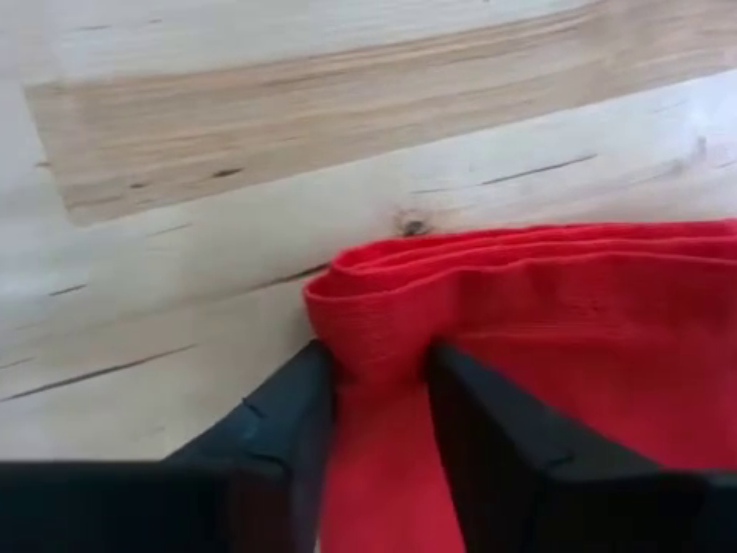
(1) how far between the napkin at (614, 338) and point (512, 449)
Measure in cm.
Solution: 6.0 cm.
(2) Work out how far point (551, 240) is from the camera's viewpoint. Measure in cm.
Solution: 11.2 cm.
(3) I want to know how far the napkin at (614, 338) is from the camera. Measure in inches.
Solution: 4.5 in.
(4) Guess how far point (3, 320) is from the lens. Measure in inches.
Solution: 3.6 in.
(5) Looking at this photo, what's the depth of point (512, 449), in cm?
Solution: 6.6 cm.
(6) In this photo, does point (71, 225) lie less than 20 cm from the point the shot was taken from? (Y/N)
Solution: Y.
